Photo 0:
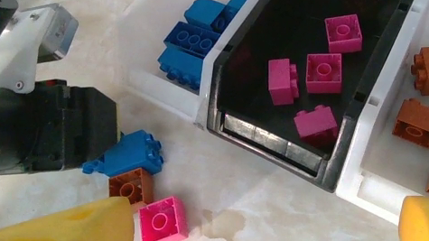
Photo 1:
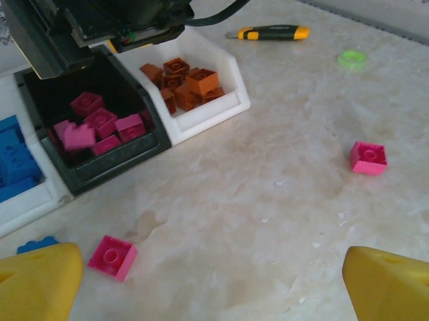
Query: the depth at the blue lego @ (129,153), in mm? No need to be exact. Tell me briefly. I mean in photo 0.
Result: Depth: 312 millimetres.
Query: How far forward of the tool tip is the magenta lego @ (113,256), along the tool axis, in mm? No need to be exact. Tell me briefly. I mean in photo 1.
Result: About 112 millimetres.
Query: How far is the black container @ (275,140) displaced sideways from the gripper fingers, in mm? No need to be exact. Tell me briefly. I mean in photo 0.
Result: Close to 8 millimetres to the right.
